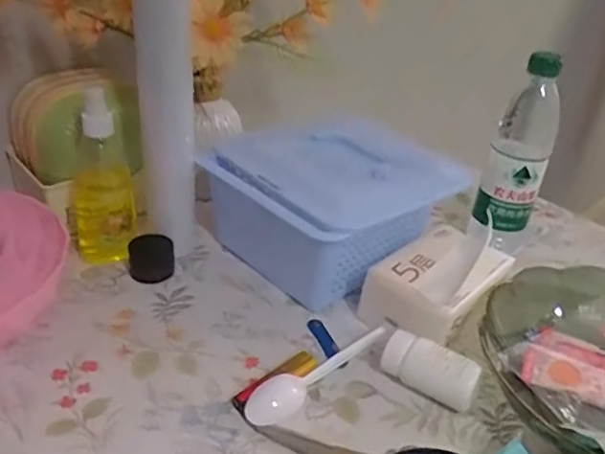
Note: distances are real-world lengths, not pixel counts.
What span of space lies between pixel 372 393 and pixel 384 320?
0.250 feet

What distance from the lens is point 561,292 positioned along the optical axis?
0.589m

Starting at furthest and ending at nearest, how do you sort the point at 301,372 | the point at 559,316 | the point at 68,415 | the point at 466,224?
the point at 466,224, the point at 559,316, the point at 301,372, the point at 68,415

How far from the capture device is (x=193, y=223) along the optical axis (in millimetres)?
660

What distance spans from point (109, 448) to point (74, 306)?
0.168 metres

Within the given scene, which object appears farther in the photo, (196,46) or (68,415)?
(196,46)

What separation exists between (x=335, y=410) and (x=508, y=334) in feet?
0.684

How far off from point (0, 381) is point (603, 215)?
1.980 meters

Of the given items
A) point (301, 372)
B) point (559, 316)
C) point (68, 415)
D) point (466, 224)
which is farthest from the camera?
point (466, 224)

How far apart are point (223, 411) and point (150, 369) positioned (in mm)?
76

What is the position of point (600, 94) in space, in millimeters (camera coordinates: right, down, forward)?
(896, -398, 1797)

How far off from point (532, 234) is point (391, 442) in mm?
393

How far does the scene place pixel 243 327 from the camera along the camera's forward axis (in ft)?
1.835

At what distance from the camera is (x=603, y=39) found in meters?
1.689

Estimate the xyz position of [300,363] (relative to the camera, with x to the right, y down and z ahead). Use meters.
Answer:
(-0.002, 0.117, 0.512)

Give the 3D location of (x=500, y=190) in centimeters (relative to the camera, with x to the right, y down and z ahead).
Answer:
(21.3, -4.0, 64.3)

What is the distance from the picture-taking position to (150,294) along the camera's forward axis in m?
0.581

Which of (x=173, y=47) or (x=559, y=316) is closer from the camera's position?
(x=173, y=47)

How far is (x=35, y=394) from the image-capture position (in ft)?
1.539

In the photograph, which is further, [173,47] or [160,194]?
[160,194]

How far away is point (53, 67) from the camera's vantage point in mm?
664

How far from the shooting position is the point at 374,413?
0.483 m

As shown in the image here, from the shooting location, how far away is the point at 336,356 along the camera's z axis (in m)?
0.520
